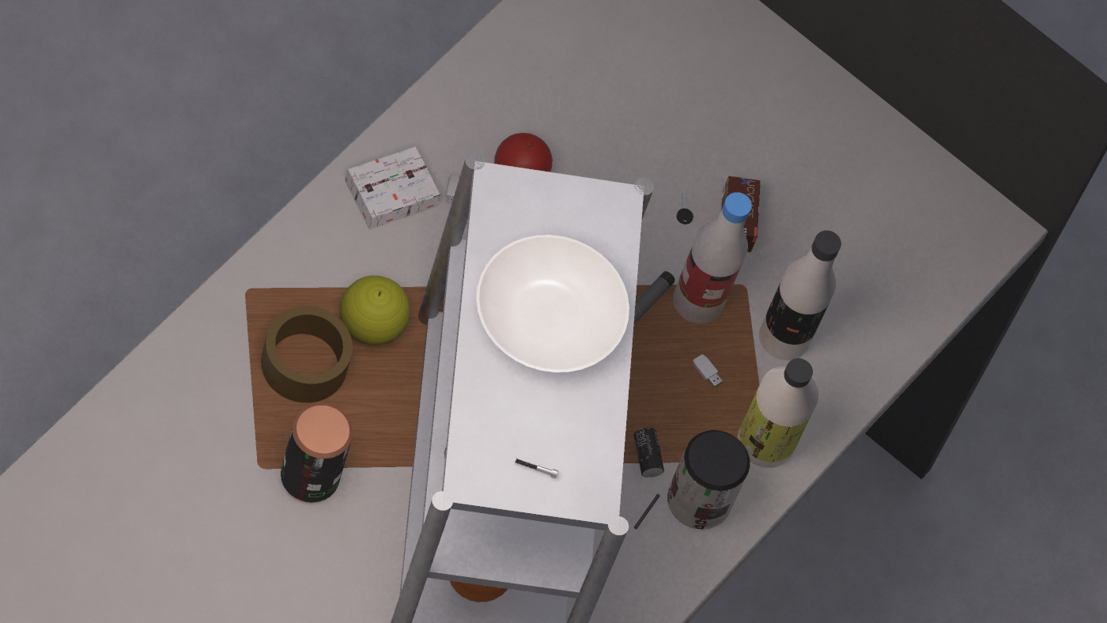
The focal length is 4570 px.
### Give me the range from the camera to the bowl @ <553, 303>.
Depth: 4.80m.

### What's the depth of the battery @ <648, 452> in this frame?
Around 5.13m.

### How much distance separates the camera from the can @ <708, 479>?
Estimated at 5.03m.

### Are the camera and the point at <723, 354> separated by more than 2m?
Yes

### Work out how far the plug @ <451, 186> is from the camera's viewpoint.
5.26m from the camera.

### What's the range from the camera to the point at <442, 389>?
Roughly 4.93m from the viewpoint.

